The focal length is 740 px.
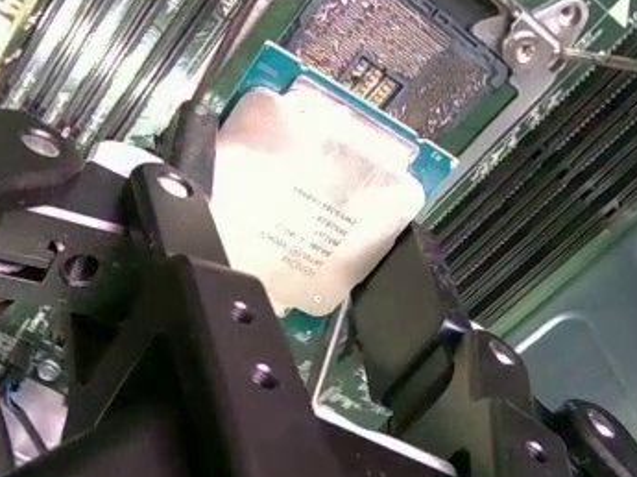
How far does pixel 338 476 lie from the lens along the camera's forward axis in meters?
0.07

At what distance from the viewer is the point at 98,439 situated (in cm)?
6.9

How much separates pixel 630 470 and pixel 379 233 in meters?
0.06

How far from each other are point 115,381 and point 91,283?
0.059ft

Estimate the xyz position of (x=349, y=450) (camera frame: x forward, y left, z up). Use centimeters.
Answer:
(8.6, -0.4, -2.5)

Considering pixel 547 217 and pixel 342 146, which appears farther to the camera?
pixel 547 217

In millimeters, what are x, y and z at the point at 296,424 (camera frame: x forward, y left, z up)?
(74, 2, -19)

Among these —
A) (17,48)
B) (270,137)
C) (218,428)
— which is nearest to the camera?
(218,428)

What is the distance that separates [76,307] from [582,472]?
0.08m

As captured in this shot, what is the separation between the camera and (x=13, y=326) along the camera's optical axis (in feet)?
0.75

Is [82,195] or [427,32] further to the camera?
[427,32]

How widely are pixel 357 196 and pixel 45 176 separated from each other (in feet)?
0.22

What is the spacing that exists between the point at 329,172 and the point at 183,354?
0.232 feet

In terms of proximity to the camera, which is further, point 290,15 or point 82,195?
point 290,15

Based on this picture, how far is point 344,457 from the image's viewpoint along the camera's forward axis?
0.08 meters

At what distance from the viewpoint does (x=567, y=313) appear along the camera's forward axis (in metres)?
0.23

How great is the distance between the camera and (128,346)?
9.3 cm

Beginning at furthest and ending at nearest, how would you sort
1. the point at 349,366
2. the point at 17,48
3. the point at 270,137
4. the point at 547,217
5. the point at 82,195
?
the point at 349,366, the point at 547,217, the point at 17,48, the point at 270,137, the point at 82,195

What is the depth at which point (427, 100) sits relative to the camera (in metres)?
0.20

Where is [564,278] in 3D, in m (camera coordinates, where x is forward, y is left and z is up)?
(0.230, -0.074, -0.012)

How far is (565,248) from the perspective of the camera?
224 millimetres

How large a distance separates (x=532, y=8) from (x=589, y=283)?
3.38 inches

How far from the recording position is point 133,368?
0.291 feet
